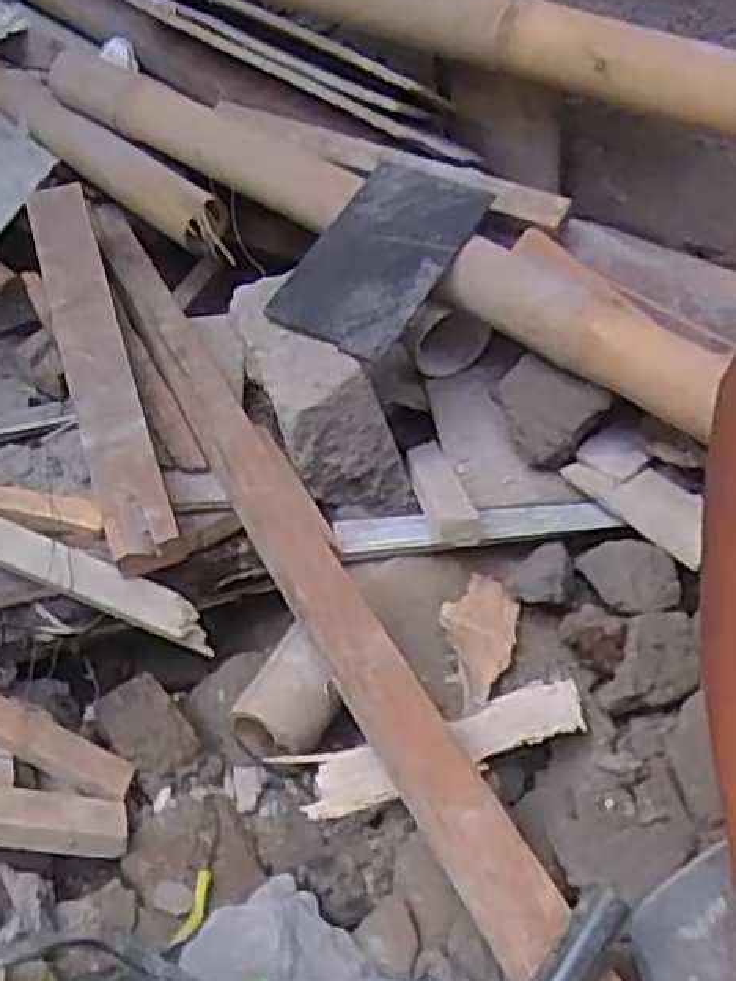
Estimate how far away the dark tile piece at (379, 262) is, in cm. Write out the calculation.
Opposite edges: (438, 175), (319, 341)
Physical span ≈ 16.5 cm
Apparent span = sqrt((438 - 319)^2 + (341 - 175)^2) = 204 px
Focal length ≈ 990 px
Depth = focal length * physical span / apparent span = 990 * 16.5 / 204 = 80.1 cm
